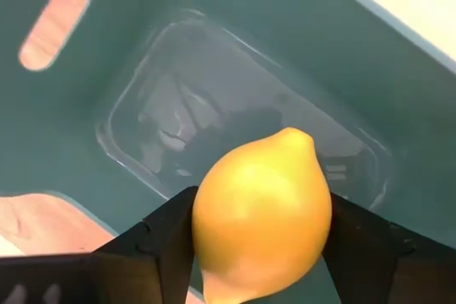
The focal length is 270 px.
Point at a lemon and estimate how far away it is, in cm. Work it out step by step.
Location: (260, 212)
Opposite edges: (193, 236), (330, 196)
Size in pixels = sqrt((330 - 193)^2 + (236 - 196)^2) = 143 px
True size: about 4.5 cm
Distance from the camera = focal length * true size / size in pixels = 270 * 4.5 / 143 = 8.5 cm
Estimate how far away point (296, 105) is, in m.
0.13
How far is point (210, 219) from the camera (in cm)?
8.1
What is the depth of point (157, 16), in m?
0.13
